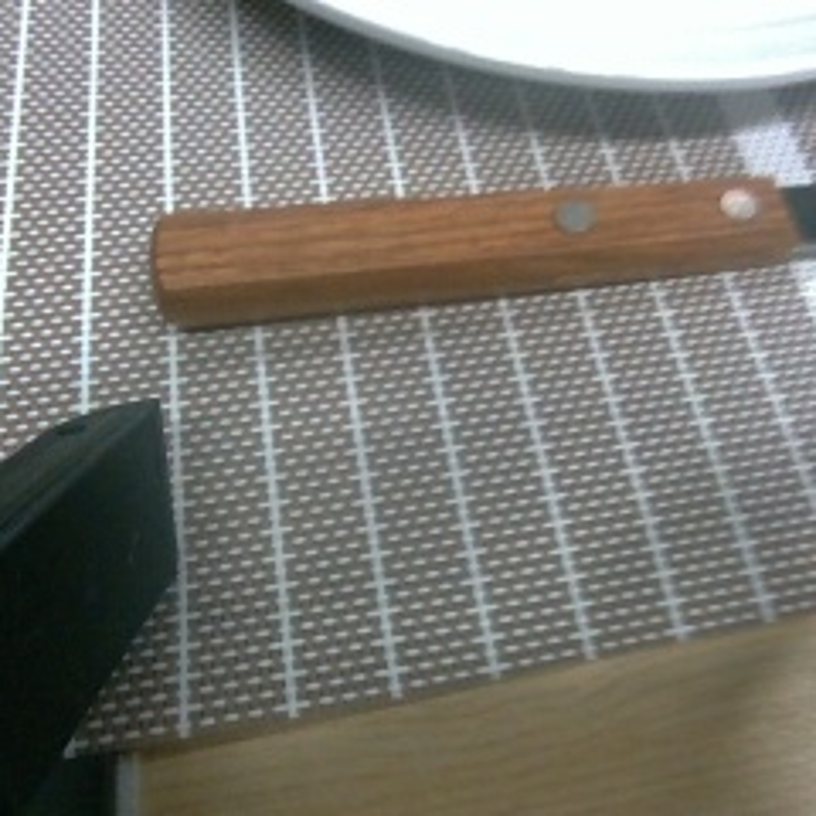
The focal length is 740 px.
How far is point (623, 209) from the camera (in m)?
0.113
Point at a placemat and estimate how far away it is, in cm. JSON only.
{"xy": [504, 484], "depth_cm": 10.5}
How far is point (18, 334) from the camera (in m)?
0.110
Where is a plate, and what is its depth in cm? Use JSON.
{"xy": [627, 42], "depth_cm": 13.0}
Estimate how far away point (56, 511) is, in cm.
6.7
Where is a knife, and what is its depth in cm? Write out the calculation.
Position in the image: (355, 256)
Opposite edges: (658, 186), (664, 277)
Span in pixels = √((664 − 658)² + (277 − 186)²) = 91 px
True span ≈ 1.4 cm
Depth = focal length × true span ÷ span in pixels = 740 × 1.4 ÷ 91 = 11.4 cm
